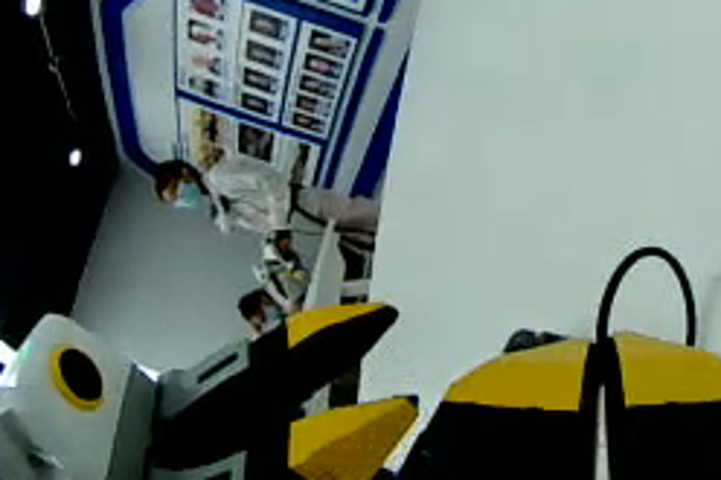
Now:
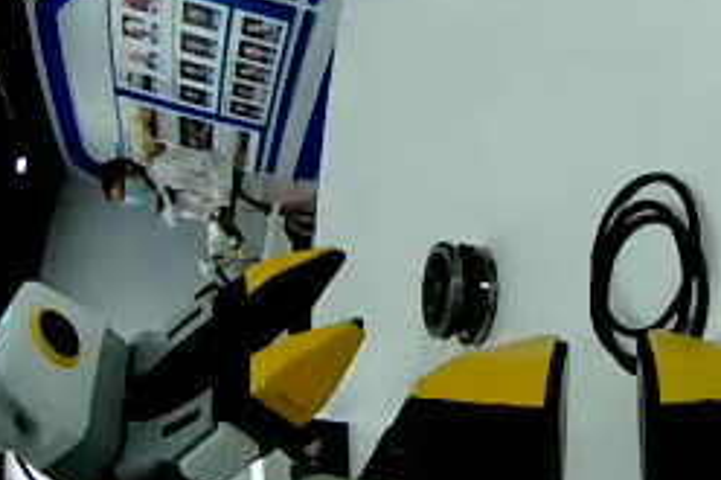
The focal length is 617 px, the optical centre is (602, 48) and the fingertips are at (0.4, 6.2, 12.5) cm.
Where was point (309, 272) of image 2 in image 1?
[358, 327]
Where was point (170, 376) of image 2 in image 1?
[199, 426]
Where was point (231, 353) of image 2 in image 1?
[268, 414]
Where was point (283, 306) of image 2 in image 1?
[328, 360]
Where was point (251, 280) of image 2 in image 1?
[294, 332]
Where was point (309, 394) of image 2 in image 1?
[355, 472]
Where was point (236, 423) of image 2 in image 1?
out of view
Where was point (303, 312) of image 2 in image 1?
[350, 364]
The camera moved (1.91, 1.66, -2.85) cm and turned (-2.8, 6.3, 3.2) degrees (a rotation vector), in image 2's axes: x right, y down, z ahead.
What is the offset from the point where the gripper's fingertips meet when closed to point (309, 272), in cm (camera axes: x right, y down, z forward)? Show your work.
In image 1: (358, 327)
Lens distortion: too large to triangulate
Depth by eye ≈ 21.9 cm
Right of the camera ≈ -11.9 cm
Down from the camera ≈ 9.1 cm
Offset = (right, down, depth) - fingertips = (-11.9, 9.1, 21.9) - (0.4, 6.2, 12.5) = (-12.3, 2.9, 9.4) cm
Between the fingers? no
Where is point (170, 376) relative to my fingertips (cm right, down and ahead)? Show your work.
In image 1: (199, 426)
Lens distortion: too large to triangulate
Depth by eye ≈ 19.0 cm
Right of the camera ≈ -18.7 cm
Down from the camera ≈ 14.2 cm
Offset = (right, down, depth) - fingertips = (-18.7, 14.2, 19.0) - (0.4, 6.2, 12.5) = (-19.1, 8.0, 6.5) cm
Between the fingers? no
